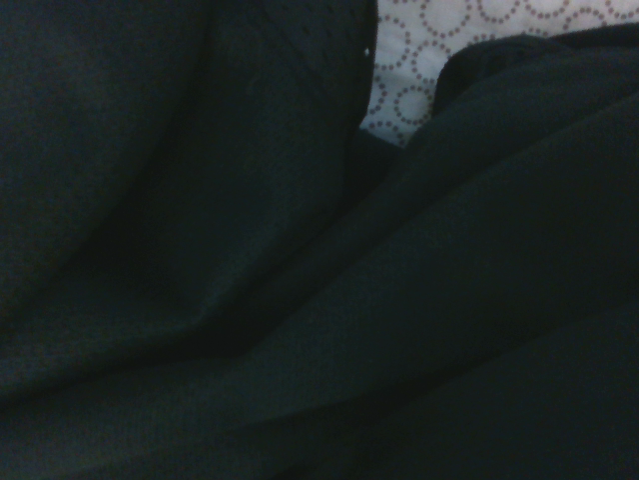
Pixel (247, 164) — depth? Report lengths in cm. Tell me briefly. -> The z-distance from the camera to pixel (247, 164) is 13.0cm.
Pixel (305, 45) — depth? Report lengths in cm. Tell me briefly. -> The z-distance from the camera to pixel (305, 45) is 12.6cm.
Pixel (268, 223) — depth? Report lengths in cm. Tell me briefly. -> The z-distance from the camera to pixel (268, 223) is 12.9cm.
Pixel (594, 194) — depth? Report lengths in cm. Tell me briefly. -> The z-distance from the camera to pixel (594, 194) is 12.0cm.
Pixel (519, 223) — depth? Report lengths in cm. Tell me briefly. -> The z-distance from the camera to pixel (519, 223) is 12.2cm.
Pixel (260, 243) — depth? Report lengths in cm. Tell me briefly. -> The z-distance from the camera to pixel (260, 243) is 12.9cm.
